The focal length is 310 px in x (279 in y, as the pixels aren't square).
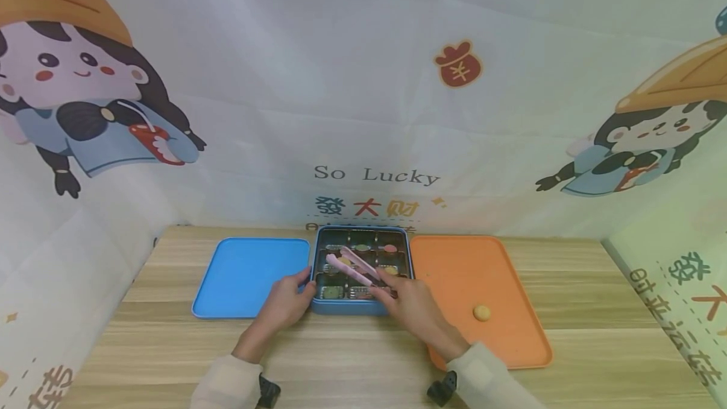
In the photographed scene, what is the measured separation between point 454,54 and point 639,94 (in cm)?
27.2

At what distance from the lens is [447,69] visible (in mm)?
383

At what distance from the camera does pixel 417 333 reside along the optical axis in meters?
0.433

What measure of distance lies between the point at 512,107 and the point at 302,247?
1.566 ft

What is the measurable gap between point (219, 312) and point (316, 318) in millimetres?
163

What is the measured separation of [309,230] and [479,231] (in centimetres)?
38.3

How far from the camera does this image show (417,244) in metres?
0.696

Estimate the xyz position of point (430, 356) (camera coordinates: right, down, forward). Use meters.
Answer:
(0.111, 0.278, 0.506)

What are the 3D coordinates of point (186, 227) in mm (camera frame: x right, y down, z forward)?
(-382, 56, 699)

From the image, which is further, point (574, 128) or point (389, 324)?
point (389, 324)

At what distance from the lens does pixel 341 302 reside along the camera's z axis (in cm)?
52.7

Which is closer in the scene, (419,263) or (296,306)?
(296,306)

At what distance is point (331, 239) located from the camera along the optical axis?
2.222ft

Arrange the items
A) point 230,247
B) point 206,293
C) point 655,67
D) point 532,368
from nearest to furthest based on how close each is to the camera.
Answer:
point 655,67 → point 532,368 → point 206,293 → point 230,247

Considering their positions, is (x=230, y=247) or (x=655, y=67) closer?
(x=655, y=67)

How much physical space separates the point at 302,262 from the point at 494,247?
0.417 m

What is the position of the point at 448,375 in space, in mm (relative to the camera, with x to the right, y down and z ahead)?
(113, 253, 408)

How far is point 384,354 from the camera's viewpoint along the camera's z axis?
0.519 metres

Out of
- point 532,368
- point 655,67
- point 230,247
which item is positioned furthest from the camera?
point 230,247

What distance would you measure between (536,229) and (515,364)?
0.340 meters

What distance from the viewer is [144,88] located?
0.437m

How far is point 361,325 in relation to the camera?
54.6 cm

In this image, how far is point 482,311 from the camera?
0.564 meters
